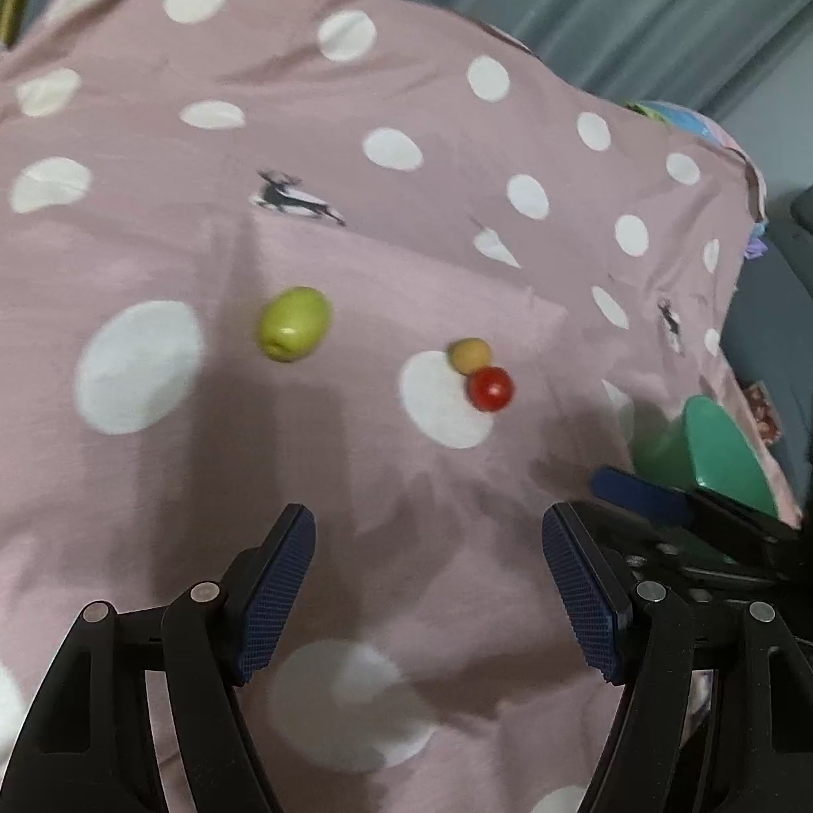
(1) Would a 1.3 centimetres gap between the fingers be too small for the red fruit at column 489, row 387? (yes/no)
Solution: Yes
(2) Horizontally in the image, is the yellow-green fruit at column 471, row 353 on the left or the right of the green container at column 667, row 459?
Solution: Left
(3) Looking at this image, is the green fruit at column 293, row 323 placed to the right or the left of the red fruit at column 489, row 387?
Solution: Left
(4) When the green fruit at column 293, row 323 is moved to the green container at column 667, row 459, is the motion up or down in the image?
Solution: Down
